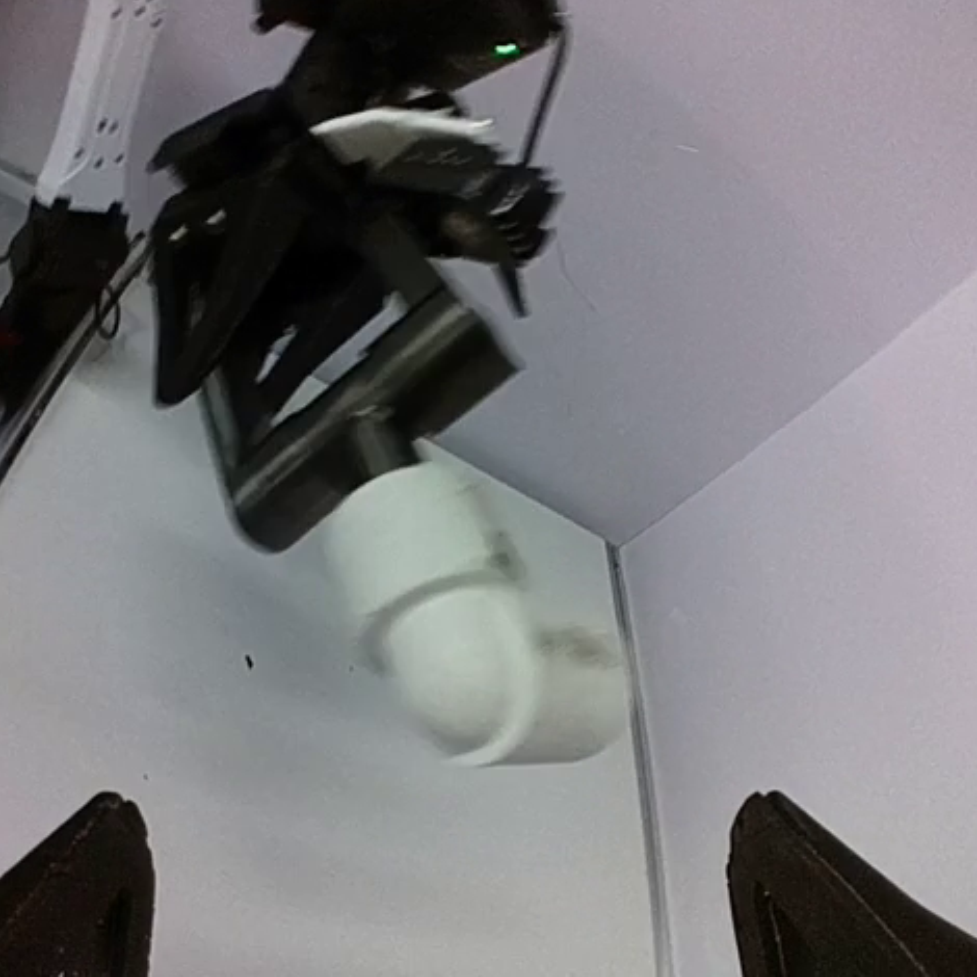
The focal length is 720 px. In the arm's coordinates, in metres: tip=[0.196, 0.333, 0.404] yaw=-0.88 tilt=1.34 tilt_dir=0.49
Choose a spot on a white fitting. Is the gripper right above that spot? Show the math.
White fitting: pixel (499, 687)
Going straight down, the gripper lands at: (26, 943)
Gap right in the picture ≈ 0.009 m
Gap up in the picture ≈ 0.029 m
Picture right, in the arm's axes = (cos(yaw), sin(yaw)) = (cos(-0.88), sin(-0.88)) = (0.637, -0.771)
Picture up, in the arm's axes = (-sin(yaw), cos(yaw)) = (0.771, 0.637)
Move = gap right * picture right + gap up * picture up = 0.009 * (0.637, -0.771) + 0.029 * (0.771, 0.637) = (0.028, 0.012) m
Goal = tip + move = (0.196, 0.333) + (0.028, 0.012) = (0.224, 0.345) m
Distance to move = sqrt(0.028^2 + 0.012^2) = 0.030 m
Lined up (within 0.02 m)? 0.030 >= 0.02, so no
